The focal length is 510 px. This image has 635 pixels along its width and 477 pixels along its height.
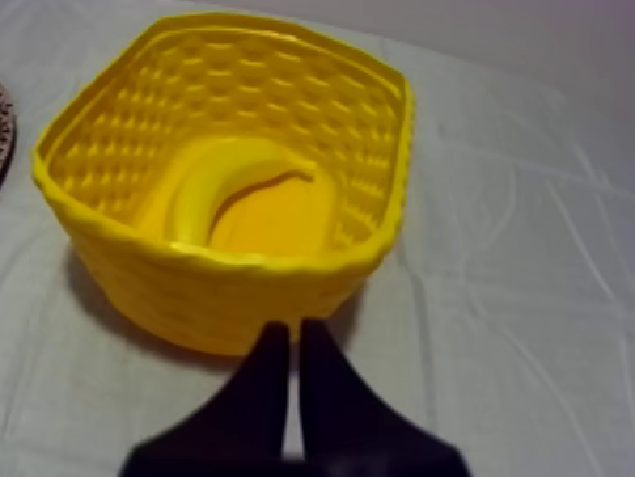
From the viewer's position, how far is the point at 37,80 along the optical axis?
0.420m

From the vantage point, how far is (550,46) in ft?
2.026

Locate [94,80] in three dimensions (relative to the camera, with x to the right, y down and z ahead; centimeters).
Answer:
(-12.5, -8.9, 25.8)

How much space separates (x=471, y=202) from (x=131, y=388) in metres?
0.314

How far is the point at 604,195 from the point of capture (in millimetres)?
498

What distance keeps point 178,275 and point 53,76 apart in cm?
34.5

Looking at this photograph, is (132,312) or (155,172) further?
(155,172)

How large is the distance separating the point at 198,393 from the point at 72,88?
1.046 ft

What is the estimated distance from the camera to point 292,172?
394 millimetres

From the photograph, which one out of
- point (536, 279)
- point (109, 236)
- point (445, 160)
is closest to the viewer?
point (109, 236)

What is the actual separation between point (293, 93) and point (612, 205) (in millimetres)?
367

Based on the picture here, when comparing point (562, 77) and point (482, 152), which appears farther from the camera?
point (562, 77)

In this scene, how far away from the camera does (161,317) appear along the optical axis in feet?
0.808

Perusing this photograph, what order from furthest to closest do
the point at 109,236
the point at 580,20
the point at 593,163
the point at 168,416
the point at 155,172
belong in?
the point at 580,20 > the point at 593,163 > the point at 155,172 > the point at 168,416 > the point at 109,236

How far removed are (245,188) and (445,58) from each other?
38.9 centimetres

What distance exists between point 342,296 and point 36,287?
0.633ft

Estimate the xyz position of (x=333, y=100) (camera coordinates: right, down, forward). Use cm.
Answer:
(1.2, -10.4, 37.3)

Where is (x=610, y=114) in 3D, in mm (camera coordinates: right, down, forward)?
(444, -188, 664)

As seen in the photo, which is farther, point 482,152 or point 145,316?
point 482,152

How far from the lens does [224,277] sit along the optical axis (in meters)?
0.201

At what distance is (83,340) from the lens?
269 millimetres

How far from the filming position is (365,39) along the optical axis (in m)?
0.605

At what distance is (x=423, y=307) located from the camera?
1.118 feet
